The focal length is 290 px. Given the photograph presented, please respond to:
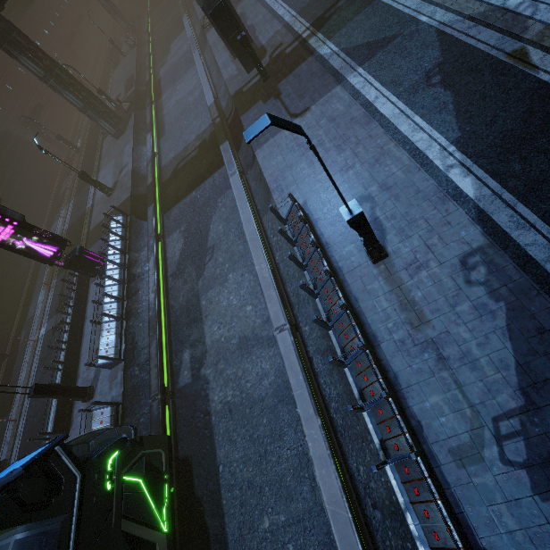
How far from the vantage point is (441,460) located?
20.4 ft

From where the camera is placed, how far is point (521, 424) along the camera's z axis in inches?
227

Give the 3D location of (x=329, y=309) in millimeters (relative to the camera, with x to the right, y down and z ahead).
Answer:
(1659, 1055, 8708)

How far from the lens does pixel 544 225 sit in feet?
22.7

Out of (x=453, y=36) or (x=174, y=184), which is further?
(x=174, y=184)

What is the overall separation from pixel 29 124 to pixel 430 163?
1836 inches

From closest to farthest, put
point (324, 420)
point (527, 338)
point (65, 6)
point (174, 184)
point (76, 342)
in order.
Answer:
1. point (527, 338)
2. point (324, 420)
3. point (76, 342)
4. point (174, 184)
5. point (65, 6)

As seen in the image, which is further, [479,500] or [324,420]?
[324,420]

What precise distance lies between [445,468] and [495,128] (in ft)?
30.8

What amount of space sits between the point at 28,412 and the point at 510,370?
2317 cm

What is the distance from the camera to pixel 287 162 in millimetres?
13131

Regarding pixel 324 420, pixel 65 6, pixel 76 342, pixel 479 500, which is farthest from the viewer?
pixel 65 6

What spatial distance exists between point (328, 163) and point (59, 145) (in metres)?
42.9

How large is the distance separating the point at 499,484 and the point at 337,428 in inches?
155

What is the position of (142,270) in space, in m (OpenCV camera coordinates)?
(-8.09, -0.29, 17.58)

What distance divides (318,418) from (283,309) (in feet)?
12.4

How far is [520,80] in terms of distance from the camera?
8682 mm

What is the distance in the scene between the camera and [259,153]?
48.0 ft

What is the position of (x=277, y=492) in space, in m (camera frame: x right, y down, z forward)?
(0.08, 6.77, 8.81)

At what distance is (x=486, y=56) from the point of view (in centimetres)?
967

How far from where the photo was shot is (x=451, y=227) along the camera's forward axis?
26.5ft

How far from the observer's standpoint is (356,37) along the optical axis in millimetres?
14052

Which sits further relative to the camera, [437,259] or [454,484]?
[437,259]
